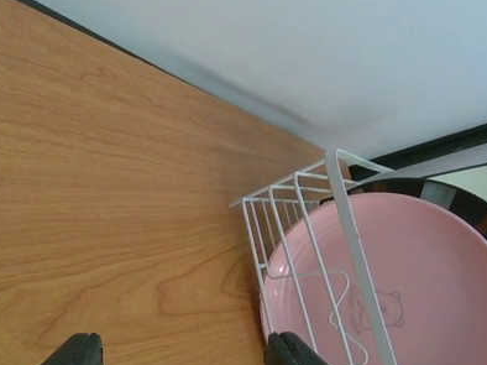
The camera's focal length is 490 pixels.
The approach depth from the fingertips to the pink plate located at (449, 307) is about 249 millimeters.
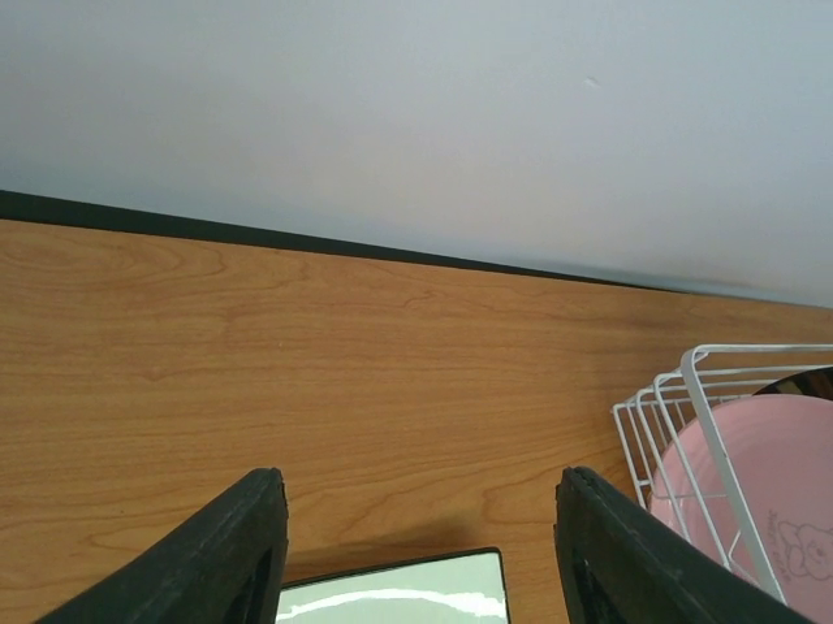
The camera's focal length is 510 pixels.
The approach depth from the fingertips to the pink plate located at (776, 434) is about 205 millimeters.
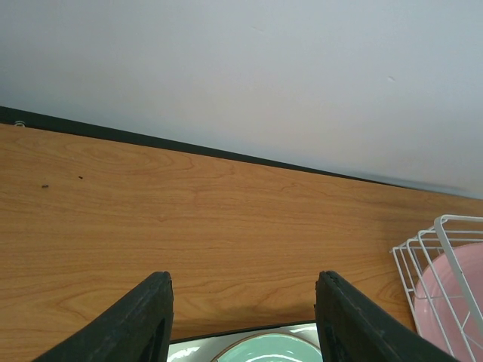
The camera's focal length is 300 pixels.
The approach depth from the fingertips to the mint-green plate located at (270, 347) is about 132 millimeters.
